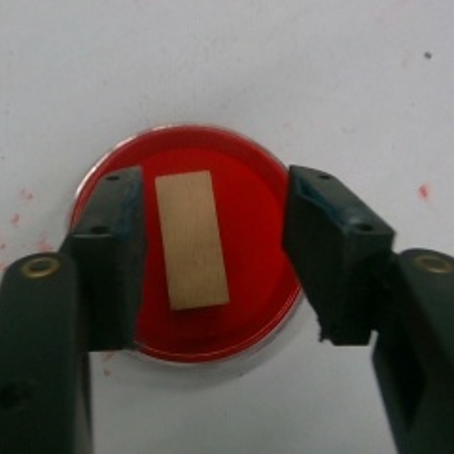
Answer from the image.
Along its longest axis, how long is the small tan block at pixel column 190, row 239?
=> 0.034 m
Hey, how wide's the small tan block at pixel column 190, row 239?
=> 0.015 m
How far does the camera sit from the small tan block at pixel column 190, row 239?
=> 0.108 m
